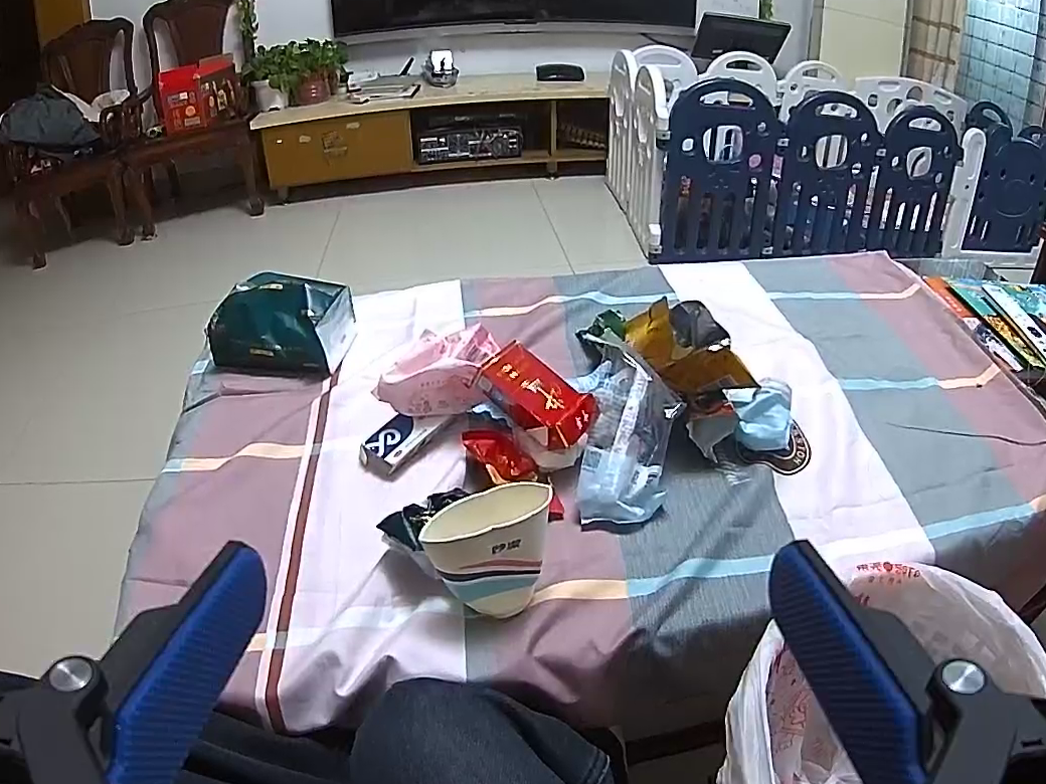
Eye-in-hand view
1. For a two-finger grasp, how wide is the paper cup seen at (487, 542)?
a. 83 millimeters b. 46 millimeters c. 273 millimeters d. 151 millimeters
a. 83 millimeters
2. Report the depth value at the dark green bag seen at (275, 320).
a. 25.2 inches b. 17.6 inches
a. 25.2 inches
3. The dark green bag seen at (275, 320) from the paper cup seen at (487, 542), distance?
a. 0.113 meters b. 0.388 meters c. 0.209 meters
b. 0.388 meters
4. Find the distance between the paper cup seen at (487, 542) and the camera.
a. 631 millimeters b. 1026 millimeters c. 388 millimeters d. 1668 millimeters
c. 388 millimeters
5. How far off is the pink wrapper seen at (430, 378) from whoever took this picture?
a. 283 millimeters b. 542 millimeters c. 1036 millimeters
b. 542 millimeters
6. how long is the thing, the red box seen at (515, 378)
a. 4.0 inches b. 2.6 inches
a. 4.0 inches
